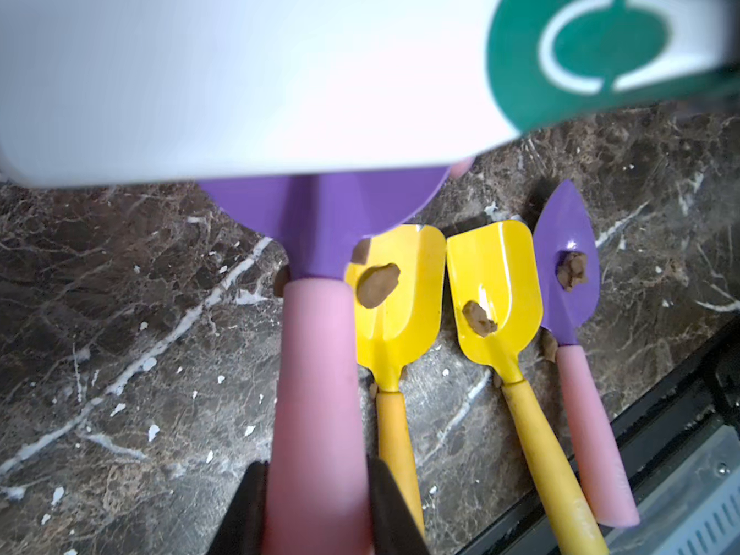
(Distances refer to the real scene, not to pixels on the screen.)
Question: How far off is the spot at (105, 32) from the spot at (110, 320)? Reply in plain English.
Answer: approx 18.9 centimeters

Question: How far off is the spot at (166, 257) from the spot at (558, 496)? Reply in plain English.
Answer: approx 27.8 centimeters

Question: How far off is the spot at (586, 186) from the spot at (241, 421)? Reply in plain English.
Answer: approx 31.1 centimeters

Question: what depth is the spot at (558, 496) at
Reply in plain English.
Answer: About 25.7 centimeters from the camera.

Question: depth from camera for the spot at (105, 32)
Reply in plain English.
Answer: Depth: 4.8 centimeters.

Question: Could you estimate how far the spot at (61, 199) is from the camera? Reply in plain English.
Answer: Looks like 18.4 centimeters.

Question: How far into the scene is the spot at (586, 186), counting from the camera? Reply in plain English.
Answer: It's 32.9 centimeters away.

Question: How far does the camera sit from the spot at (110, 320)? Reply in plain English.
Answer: Roughly 19.1 centimeters from the viewpoint.

